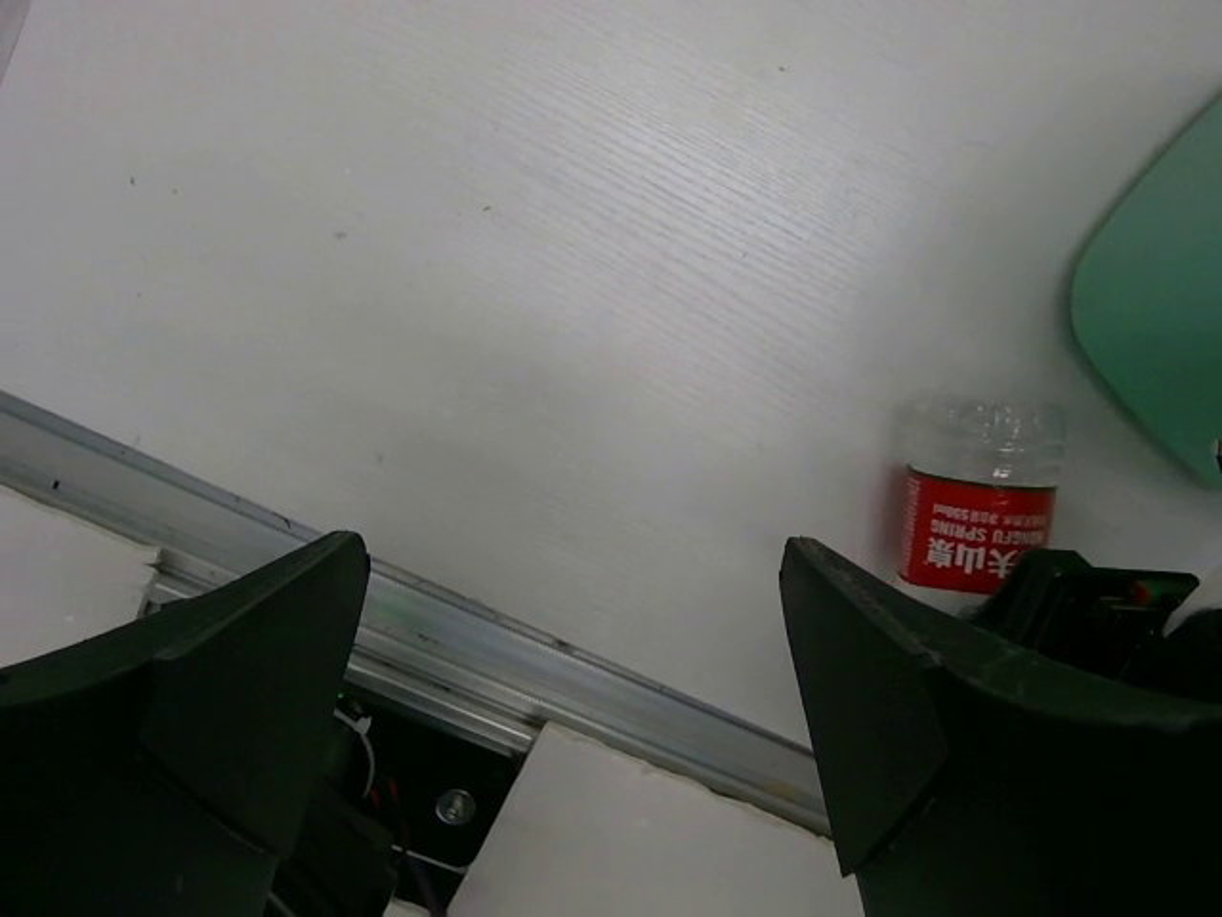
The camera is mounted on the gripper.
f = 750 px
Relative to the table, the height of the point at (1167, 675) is 6 inches.
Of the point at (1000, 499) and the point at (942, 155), the point at (942, 155) is lower.
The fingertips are 9 inches off the table.
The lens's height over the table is 14 inches.
